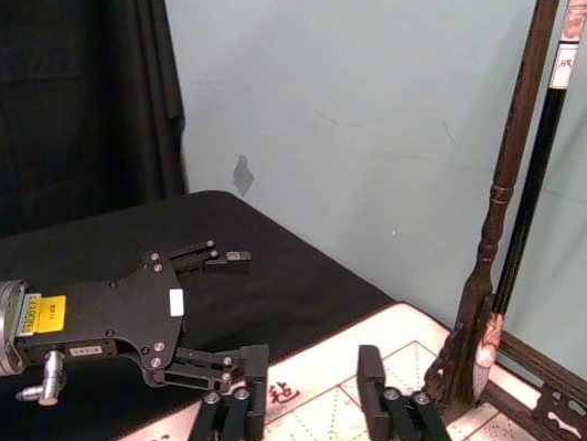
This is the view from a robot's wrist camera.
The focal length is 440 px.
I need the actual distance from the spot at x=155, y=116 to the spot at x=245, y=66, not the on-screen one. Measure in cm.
30.7 centimeters
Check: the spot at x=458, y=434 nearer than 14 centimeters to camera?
no
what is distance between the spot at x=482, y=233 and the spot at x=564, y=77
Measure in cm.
10.6 centimeters
